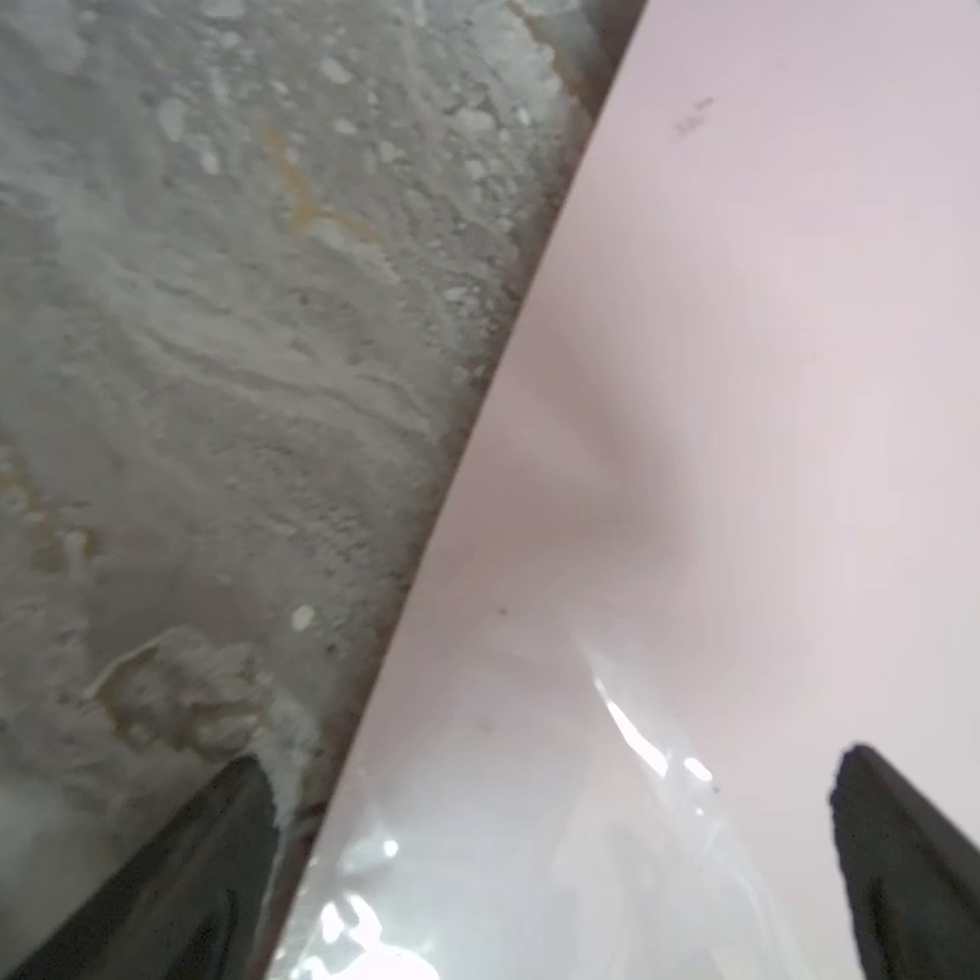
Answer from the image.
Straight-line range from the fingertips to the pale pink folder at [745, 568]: 2.5 inches.
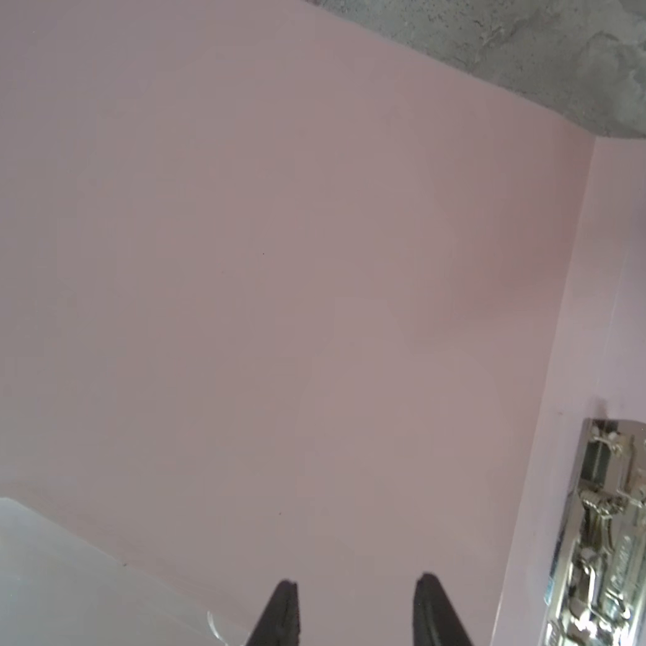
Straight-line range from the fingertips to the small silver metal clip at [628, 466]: 5.1 inches.
